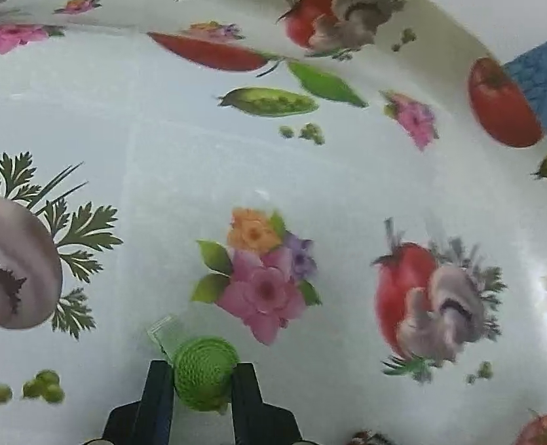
depth from camera for the vegetable-print tablecloth near [112, 170]
No need to be exact. Answer in a sentence. -> The camera's distance to the vegetable-print tablecloth near [112, 170] comes out to 6 inches.
Does the camera see pixel [18, 374] from a shorter distance than pixel [147, 228]? -> Yes.
